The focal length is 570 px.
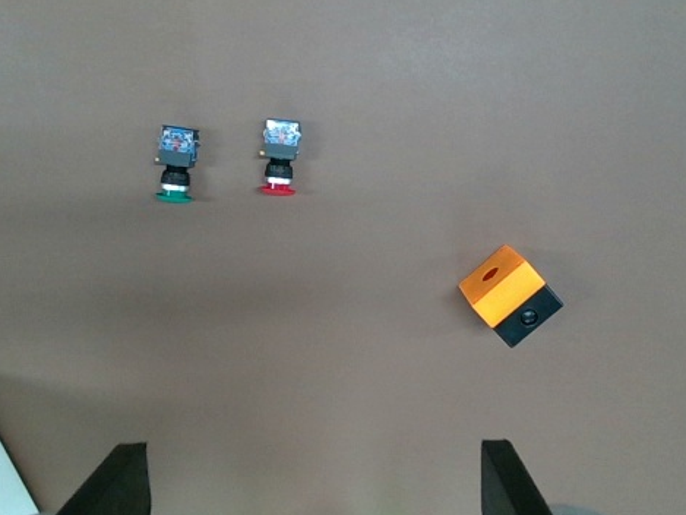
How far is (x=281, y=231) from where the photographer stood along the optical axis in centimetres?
63.7

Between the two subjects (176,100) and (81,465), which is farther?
(81,465)

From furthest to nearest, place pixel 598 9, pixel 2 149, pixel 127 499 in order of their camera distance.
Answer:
pixel 2 149
pixel 598 9
pixel 127 499

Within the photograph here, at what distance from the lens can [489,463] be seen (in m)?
0.139

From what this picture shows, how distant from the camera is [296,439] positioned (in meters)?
0.706

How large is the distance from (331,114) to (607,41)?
11.85 inches

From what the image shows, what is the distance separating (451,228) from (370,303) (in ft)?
0.413

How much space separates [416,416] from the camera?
0.698 metres

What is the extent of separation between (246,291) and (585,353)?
0.411 meters

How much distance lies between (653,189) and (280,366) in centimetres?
47.3

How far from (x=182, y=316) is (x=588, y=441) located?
1.720ft

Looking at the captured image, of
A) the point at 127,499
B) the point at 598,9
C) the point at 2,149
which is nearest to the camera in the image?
the point at 127,499

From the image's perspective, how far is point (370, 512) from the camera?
73.5 centimetres

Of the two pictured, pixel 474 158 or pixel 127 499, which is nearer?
pixel 127 499

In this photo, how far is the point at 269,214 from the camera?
63.1 centimetres

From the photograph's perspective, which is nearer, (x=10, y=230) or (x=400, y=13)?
(x=400, y=13)

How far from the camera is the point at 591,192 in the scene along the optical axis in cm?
62.4

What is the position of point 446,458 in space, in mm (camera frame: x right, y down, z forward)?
(131, 253, 714)

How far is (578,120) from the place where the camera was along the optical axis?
23.75 inches

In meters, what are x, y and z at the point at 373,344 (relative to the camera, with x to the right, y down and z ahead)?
(0.037, 0.103, 0.673)

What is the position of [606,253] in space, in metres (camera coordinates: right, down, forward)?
(0.303, -0.004, 0.643)

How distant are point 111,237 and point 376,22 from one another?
0.372 m

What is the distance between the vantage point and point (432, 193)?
625 millimetres
